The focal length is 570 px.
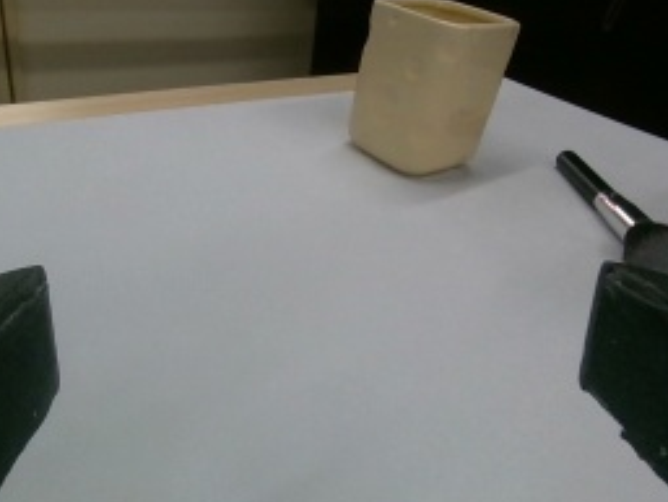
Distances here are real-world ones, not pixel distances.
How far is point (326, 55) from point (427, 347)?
1.33 metres

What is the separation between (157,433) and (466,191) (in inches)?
11.62

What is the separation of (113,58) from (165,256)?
143.1 cm

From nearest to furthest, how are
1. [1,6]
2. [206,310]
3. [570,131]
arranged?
[206,310]
[570,131]
[1,6]

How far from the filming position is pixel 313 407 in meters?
0.22

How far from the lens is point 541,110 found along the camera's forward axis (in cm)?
62.9

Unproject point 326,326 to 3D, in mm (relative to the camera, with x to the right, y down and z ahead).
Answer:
(-5, 35, 265)

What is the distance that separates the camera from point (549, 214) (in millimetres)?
414

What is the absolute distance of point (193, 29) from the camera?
1.63 m

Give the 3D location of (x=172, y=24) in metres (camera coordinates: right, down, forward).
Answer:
(-0.465, -0.651, 1.575)

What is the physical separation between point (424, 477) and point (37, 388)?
16.3 cm

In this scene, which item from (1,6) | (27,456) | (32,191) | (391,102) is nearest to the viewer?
(27,456)

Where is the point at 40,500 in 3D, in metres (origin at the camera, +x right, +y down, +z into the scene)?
(-0.092, 0.079, 0.166)

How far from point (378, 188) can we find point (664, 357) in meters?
0.32

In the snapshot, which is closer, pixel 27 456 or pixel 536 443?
pixel 27 456

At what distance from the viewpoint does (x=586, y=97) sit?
1080 mm

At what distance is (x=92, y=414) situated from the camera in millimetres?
197

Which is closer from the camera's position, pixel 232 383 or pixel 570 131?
pixel 232 383

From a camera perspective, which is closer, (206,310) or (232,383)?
(232,383)

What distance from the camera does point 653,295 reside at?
0.09m

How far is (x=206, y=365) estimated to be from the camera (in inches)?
9.03

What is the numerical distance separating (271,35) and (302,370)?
1.78 meters

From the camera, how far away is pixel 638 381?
0.285 feet
